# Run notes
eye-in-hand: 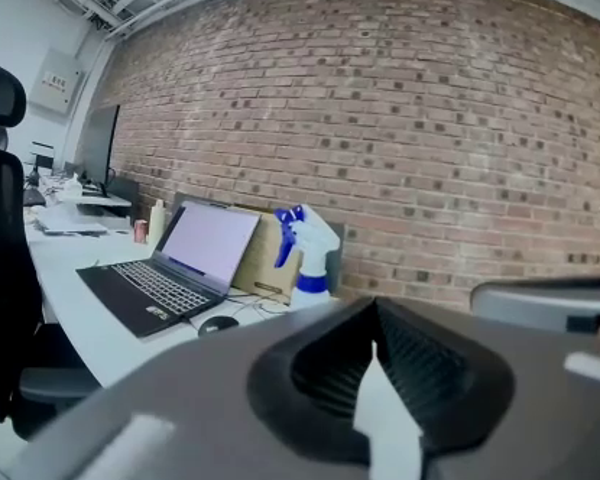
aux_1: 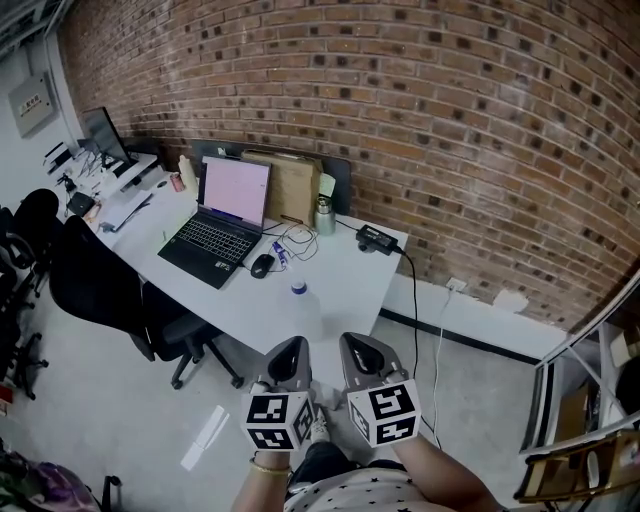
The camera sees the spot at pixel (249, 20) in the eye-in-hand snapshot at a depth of ninety-two centimetres.
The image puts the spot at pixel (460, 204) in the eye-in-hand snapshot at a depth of sixty-three centimetres.
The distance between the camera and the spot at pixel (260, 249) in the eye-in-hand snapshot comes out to sixty-eight centimetres.
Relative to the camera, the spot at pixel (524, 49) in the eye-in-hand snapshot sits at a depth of thirty-nine centimetres.
